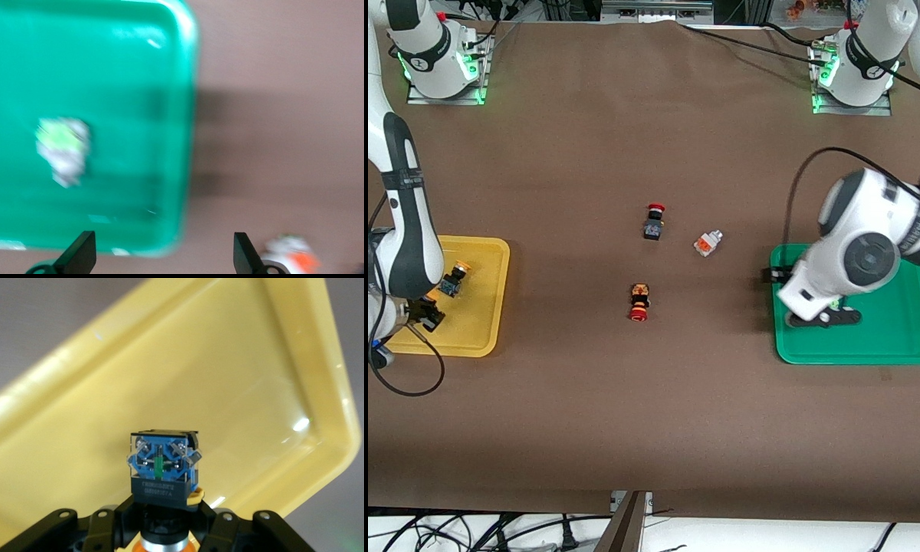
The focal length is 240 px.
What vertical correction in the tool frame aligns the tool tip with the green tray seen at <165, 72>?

up: 12.8 cm

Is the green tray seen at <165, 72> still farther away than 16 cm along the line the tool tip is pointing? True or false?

false

